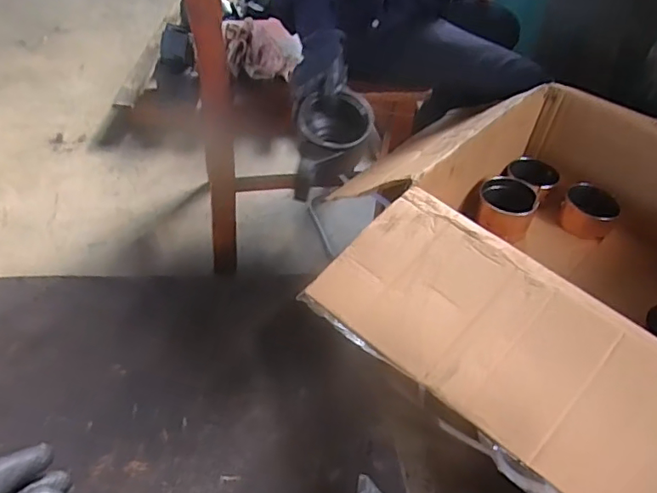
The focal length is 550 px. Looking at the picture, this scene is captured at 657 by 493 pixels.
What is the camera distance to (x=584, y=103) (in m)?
1.094

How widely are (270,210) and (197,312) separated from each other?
52.0 centimetres

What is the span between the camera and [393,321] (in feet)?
2.293

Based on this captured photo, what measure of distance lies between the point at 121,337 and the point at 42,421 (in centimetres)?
18.8

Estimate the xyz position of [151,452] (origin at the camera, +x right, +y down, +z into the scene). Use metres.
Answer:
(-0.264, 0.308, 0.819)

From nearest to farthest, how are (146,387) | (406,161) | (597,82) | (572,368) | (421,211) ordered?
(572,368) → (421,211) → (146,387) → (406,161) → (597,82)

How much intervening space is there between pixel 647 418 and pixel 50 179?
155.1cm

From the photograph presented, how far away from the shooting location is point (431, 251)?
0.749 m

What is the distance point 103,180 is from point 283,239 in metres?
0.571

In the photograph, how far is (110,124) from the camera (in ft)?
5.907

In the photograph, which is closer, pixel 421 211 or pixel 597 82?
pixel 421 211

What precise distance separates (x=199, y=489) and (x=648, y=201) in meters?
0.975

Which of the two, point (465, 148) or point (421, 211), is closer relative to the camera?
point (421, 211)

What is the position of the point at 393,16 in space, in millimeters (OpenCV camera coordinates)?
(124, -434, 1036)

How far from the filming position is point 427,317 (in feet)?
2.281

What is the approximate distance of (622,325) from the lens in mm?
663

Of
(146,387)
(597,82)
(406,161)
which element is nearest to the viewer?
(146,387)

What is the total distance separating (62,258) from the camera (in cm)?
131.5

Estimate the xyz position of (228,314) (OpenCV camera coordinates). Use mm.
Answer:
(-192, 130, 1052)

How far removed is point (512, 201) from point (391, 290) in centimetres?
46.5

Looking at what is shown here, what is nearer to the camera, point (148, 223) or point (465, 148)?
point (465, 148)

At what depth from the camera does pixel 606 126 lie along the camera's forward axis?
1089mm

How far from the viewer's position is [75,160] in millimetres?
1668
